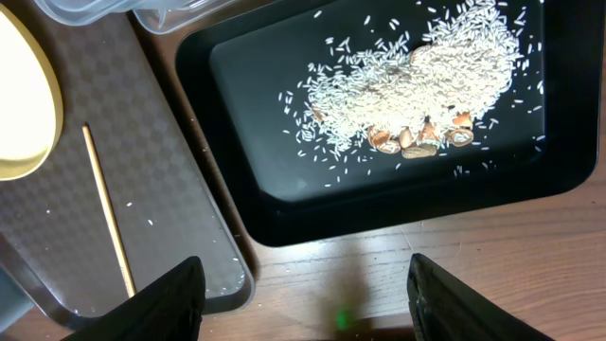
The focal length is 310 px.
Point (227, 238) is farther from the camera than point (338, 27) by 9.5cm.
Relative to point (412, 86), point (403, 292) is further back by 9.4cm.
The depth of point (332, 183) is 28.9cm.
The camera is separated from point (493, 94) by 23.9cm.
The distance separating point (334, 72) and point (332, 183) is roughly 10.0cm.
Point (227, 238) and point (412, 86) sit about 23.4cm from each other.
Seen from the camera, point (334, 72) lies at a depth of 24.7cm.
